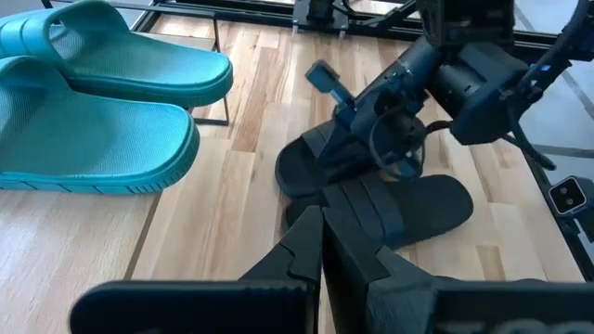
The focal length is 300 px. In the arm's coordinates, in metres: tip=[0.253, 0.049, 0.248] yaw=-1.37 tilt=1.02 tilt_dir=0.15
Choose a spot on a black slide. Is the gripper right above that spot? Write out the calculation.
Black slide: at (405, 212)
Going straight down, the gripper lands: below the picture
Error right in the picture ≈ 0.140 m
Error up in the picture ≈ 0.142 m
Picture right, in the arm's axes = (cos(yaw), sin(yaw)) = (cos(-1.37), sin(-1.37)) = (0.199, -0.980)
Picture up, in the arm's axes = (-sin(yaw), cos(yaw)) = (0.980, 0.199)
Move = error right · picture right + error up · picture up = 0.140 · (0.199, -0.980) + 0.142 · (0.980, 0.199) = (0.167, -0.109) m
New position = tip + move = (0.253, 0.049) + (0.167, -0.109) = (0.420, -0.060) m
Length of the move = √(0.167² + (-0.109)²) = 0.199 m
Lined up (within 0.02 m)? 0.199 ≥ 0.02, so no
